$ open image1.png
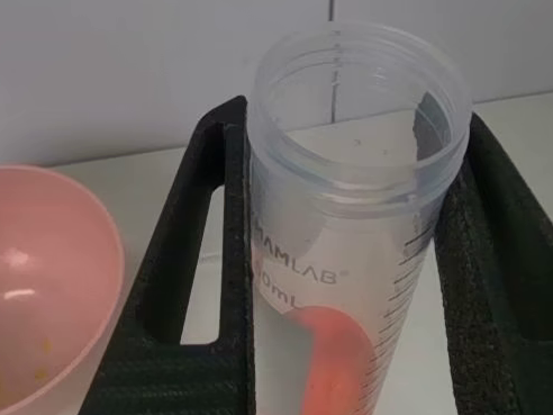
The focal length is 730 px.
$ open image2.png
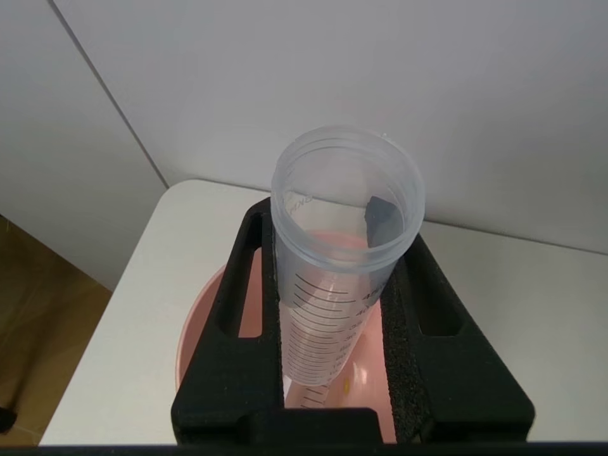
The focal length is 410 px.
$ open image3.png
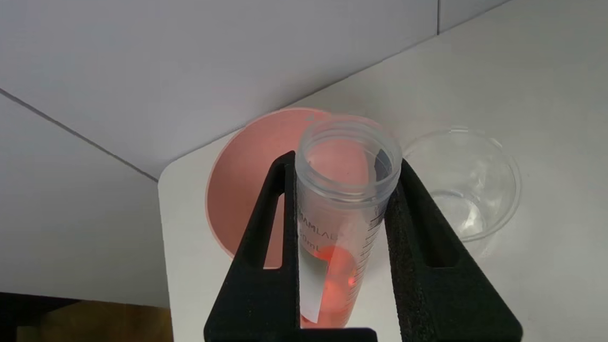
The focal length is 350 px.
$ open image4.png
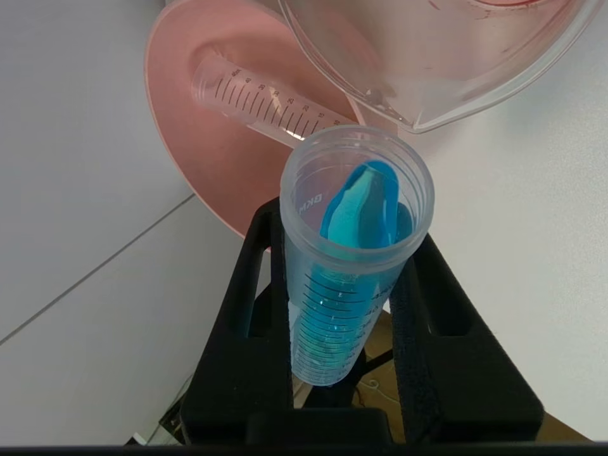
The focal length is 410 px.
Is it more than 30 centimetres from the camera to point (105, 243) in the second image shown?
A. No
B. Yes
B.
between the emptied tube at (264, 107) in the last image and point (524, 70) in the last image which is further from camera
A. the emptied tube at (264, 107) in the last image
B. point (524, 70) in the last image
A.
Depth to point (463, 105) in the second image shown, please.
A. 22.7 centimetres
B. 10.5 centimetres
A.
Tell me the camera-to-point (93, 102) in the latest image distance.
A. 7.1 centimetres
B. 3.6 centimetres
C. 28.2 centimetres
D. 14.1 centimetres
C.
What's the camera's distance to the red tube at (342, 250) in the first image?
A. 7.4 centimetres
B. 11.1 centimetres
B.
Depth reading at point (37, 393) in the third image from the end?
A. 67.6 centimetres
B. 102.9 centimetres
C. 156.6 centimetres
B.
